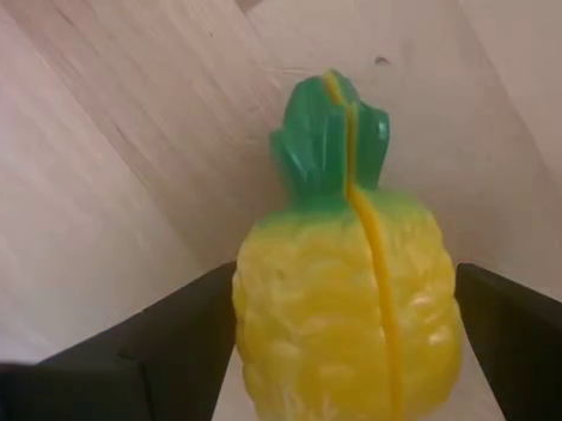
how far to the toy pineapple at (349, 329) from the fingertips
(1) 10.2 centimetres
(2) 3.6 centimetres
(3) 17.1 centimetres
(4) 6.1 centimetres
2
